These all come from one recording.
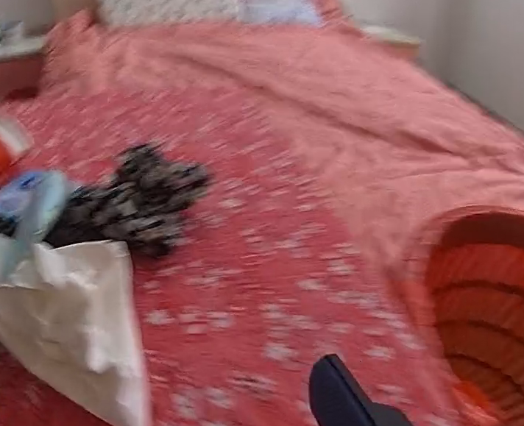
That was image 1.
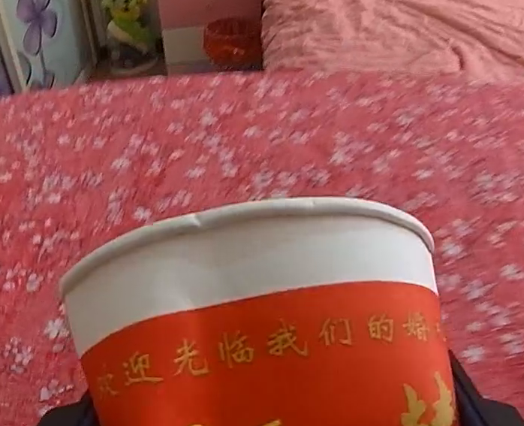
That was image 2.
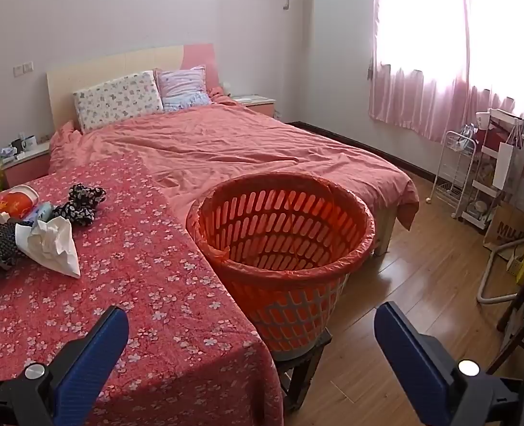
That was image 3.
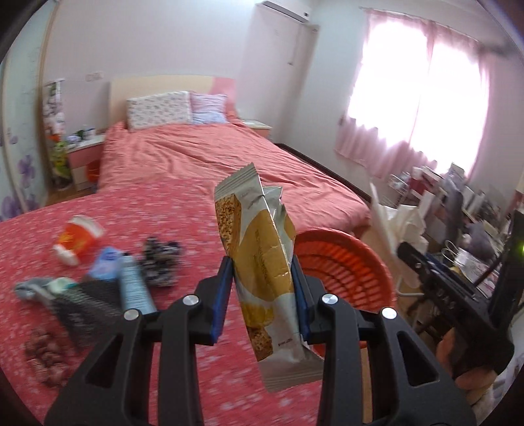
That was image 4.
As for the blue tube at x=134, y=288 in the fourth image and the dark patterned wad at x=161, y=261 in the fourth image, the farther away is the dark patterned wad.
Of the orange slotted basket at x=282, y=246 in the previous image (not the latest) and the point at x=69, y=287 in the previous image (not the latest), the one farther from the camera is the orange slotted basket at x=282, y=246 in the previous image (not the latest).
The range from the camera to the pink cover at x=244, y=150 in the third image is 139.0 centimetres.
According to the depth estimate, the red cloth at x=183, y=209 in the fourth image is 39.4 centimetres from the camera.
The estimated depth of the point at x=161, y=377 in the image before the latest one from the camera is 19.8 centimetres.
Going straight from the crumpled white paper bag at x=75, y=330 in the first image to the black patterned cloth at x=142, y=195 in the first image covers 11.4 centimetres.
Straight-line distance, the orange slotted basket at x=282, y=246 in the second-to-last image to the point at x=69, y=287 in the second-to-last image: 41.6 centimetres.
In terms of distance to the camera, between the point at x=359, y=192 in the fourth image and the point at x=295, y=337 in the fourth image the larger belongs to the point at x=359, y=192 in the fourth image.
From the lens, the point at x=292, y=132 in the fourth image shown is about 296.8 centimetres away.
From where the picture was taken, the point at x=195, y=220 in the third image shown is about 40.7 centimetres away.
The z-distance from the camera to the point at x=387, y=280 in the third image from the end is 8.9 centimetres.
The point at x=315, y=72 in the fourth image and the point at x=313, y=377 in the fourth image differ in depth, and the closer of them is the point at x=313, y=377 in the fourth image.
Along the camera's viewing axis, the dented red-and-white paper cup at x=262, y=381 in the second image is 7.7 centimetres out.
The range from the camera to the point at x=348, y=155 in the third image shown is 132.3 centimetres.
